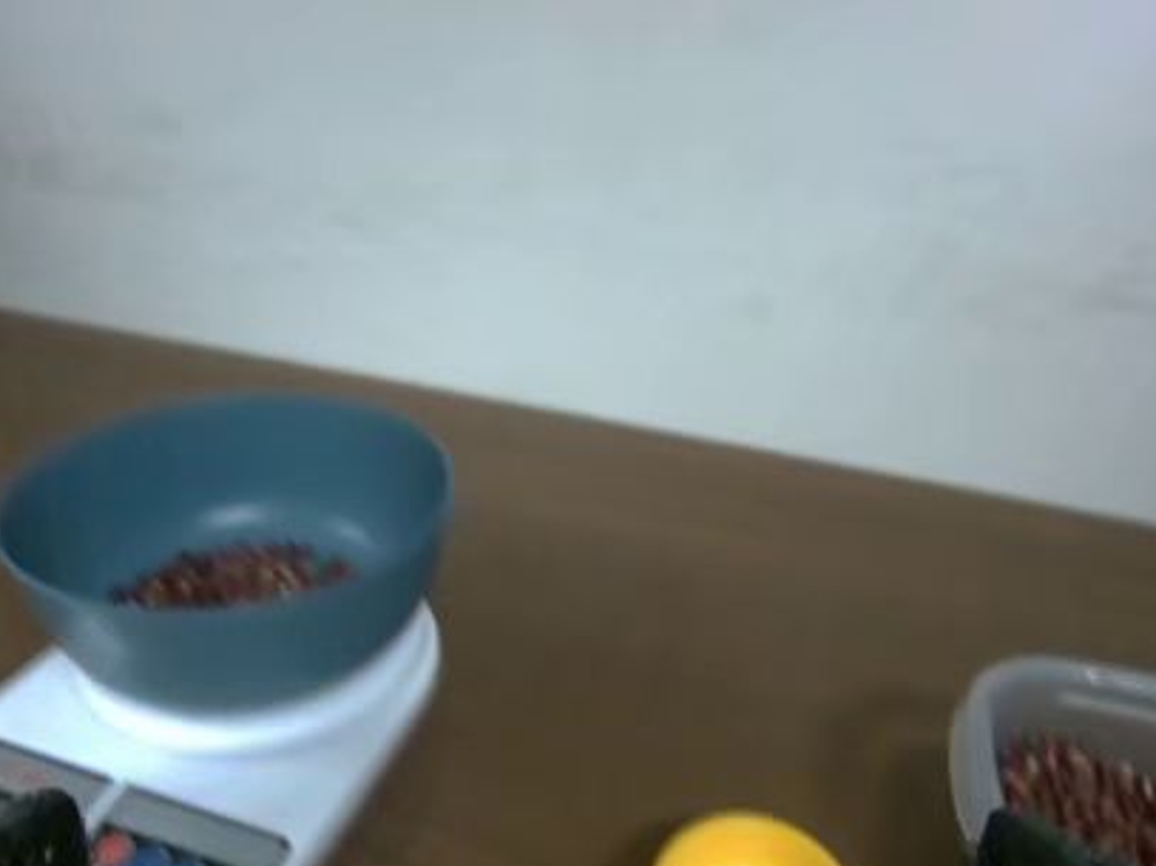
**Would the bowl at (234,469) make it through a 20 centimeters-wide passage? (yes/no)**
yes

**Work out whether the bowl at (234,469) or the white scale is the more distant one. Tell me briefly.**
The bowl is further.

